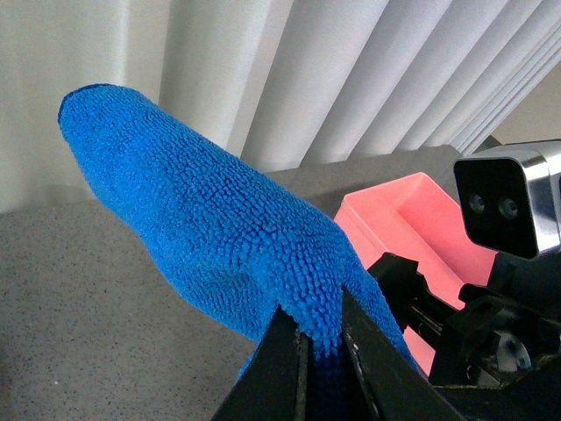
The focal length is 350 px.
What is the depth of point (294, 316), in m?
0.077
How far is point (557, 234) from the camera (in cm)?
14.2
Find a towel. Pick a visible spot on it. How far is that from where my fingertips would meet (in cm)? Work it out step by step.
Where the fingertips would meet: at (311, 289), depth ≈ 10.2 cm
Towel: at (202, 219), depth ≈ 10.2 cm
Ahead = object depth − fingertip depth = 10.2 − 10.2 = 0.0 cm
Right of the fingertips ≈ -3.2 cm
Down from the fingertips ≈ -2.0 cm
Straight-line distance = √(ahead² + right² + down²) = √(0.0² + (-3.2)² + (-2.0)²) = 3.8 cm
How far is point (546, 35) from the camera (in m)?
0.851
